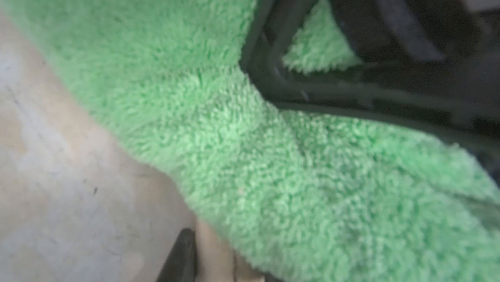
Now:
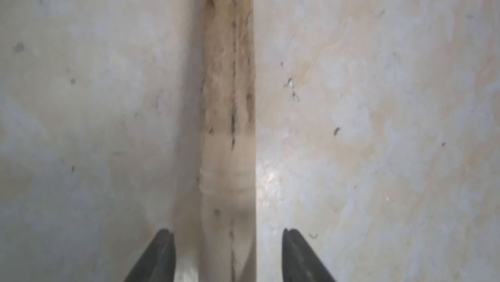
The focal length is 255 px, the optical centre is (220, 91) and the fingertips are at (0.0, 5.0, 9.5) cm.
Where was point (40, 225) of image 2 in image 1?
[53, 255]
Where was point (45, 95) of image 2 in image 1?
[71, 107]
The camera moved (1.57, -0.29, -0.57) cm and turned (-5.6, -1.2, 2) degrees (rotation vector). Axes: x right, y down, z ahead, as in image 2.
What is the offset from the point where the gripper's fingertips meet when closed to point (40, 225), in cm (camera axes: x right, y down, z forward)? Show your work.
In image 1: (53, 255)
Lens distortion: small
Corrected for the turn = (53, 255) rotated by (5.6, 1.2, -2) degrees = (74, 225)
Disparity in x = 74 - 40 = 34 px
Pixels from centre = 74 - 220 = -146 px
Depth = (focal length · move right - pixels from centre · move ahead) / disparity = (255 · 1.57 - (-146) · (-0.57)) / 34 = (400.35 - 83.22) / 34 = 317.13 / 34 = 9.3 cm
Right of the camera ≈ -6.6 cm
Down from the camera ≈ 4.5 cm
From the fingertips = (right, down, depth) - fingertips = (-6.6, 4.5, 9.3) - (0.0, 5.0, 9.5) = (-6.6, -0.5, -0.2) cm
Would the fingertips close on that exact spot? no
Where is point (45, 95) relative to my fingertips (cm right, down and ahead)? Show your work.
In image 1: (71, 107)
Lens distortion: small
Corrected for the turn = (71, 107) rotated by (5.6, 1.2, -2) degrees = (79, 87)
Disparity in x = 79 - 45 = 34 px
Pixels from centre = 79 - 220 = -141 px
Depth = (focal length · move right - pixels from centre · move ahead) / disparity = (255 · 1.57 - (-141) · (-0.57)) / 34 = (400.35 - 80.37) / 34 = 319.98 / 34 = 9.4 cm
Right of the camera = (x - centre x) · depth / focal length = (45 - 220) · 9.4 / 255 = -6.5 cm
Down from the camera = (y - centre y) · depth / focal length = (95 - 91) · 9.4 / 255 = 0.1 cm
From the fingertips = (right, down, depth) - fingertips = (-6.5, 0.1, 9.4) - (0.0, 5.0, 9.5) = (-6.5, -4.9, -0.1) cm
Would the fingertips close on that exact spot? no
